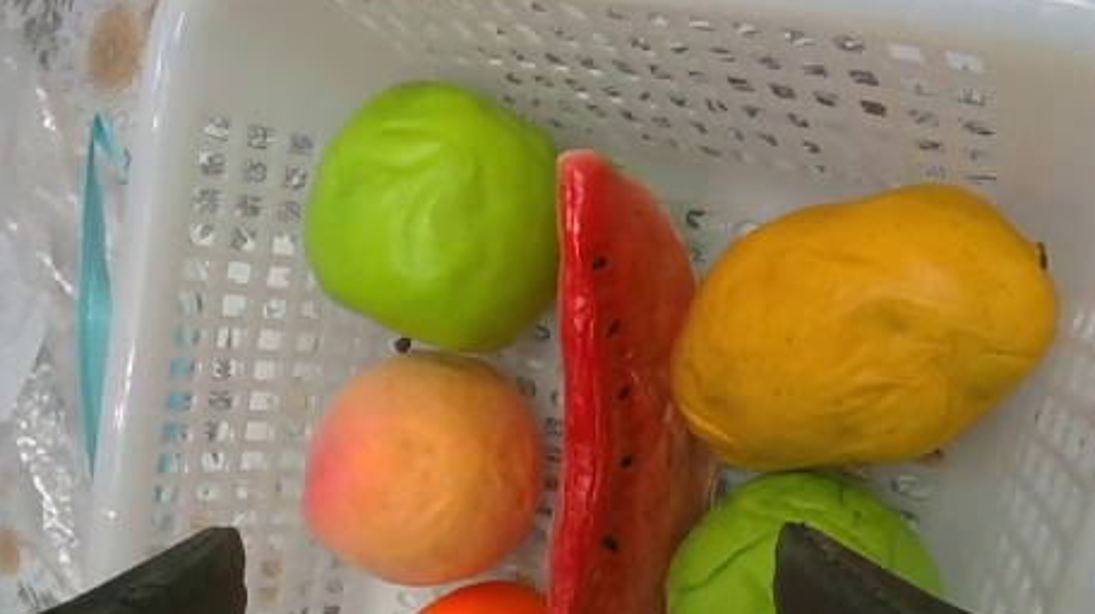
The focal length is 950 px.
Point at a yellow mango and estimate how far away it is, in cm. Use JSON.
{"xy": [860, 329], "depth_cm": 20.4}
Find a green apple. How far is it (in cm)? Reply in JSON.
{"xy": [433, 229], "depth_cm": 24.7}
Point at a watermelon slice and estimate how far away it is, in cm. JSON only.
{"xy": [637, 485], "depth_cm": 25.4}
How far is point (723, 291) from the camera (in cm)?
22.5
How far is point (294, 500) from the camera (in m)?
0.333
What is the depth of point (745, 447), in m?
0.232
